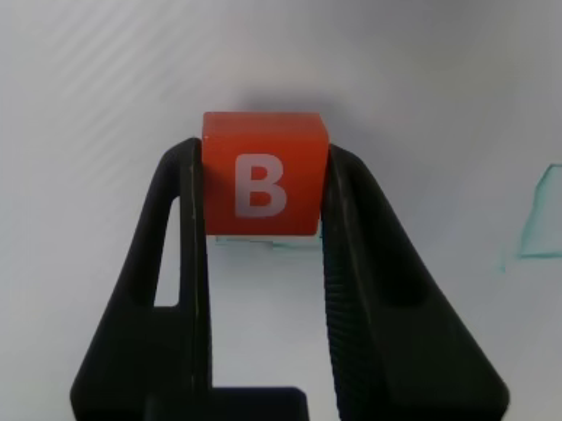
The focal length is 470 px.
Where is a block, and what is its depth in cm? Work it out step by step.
Location: (263, 148)
Edges: (265, 113), (265, 234)
Size in the image = 234 − 113 = 121 px
True size ≈ 3.2 cm
Distance from the camera = focal length × true size / size in the image = 470 × 3.2 / 121 = 12.4 cm
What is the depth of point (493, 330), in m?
0.192
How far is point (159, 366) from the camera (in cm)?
7.2
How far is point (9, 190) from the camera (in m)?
0.173
